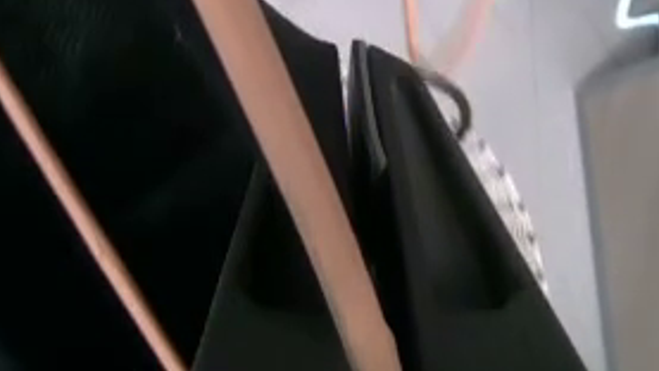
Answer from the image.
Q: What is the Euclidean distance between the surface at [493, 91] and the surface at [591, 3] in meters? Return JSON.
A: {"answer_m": 0.37}
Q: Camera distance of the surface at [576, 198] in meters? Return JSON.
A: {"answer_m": 1.54}
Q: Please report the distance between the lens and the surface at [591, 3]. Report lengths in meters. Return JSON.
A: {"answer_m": 1.68}
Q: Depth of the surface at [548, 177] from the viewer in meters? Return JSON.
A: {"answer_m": 1.52}
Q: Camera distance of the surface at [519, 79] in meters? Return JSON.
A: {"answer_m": 1.55}
